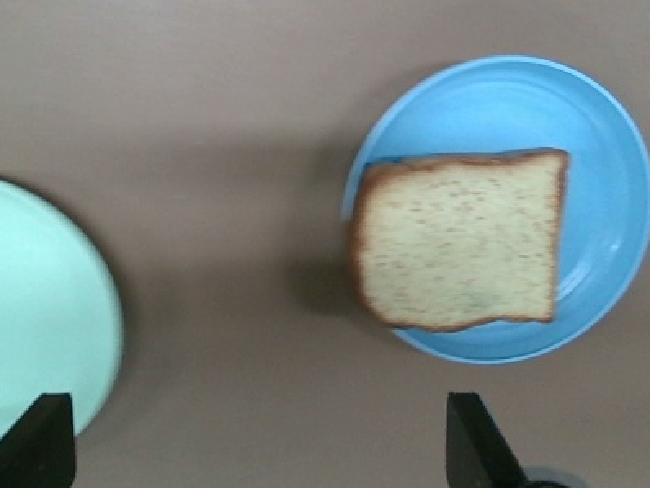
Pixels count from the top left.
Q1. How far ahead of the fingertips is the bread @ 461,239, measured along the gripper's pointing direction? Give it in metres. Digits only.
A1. 0.226

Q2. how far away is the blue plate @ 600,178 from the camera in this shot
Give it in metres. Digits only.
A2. 0.414

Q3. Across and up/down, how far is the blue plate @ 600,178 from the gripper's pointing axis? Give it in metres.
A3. right 0.205, then up 0.033

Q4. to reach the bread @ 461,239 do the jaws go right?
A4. yes

